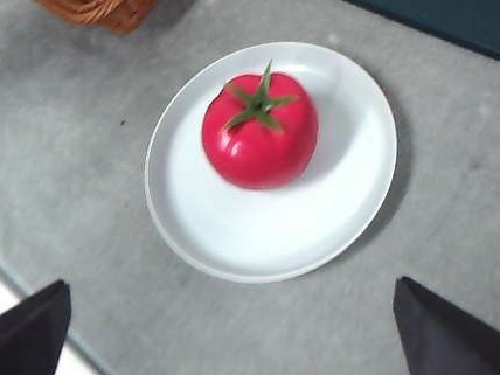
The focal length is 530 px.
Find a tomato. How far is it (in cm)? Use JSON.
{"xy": [261, 124], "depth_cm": 33.6}
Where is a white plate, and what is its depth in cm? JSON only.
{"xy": [237, 234], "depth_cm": 37.7}
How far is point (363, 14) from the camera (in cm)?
41.7
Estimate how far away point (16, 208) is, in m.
0.455
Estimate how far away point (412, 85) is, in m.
0.380
